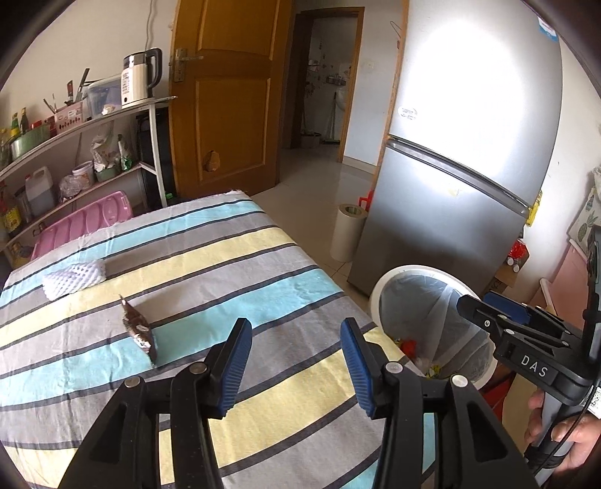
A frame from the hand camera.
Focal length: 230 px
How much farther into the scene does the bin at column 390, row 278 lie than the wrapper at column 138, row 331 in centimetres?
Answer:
Approximately 18 cm
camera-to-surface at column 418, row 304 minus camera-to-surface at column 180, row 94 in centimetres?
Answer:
Approximately -36 cm
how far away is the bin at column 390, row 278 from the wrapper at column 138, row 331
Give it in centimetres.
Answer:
Approximately 35 cm
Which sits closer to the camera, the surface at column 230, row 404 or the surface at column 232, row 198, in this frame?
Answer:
The surface at column 230, row 404
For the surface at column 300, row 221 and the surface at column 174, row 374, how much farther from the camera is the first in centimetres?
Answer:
Approximately 118 cm
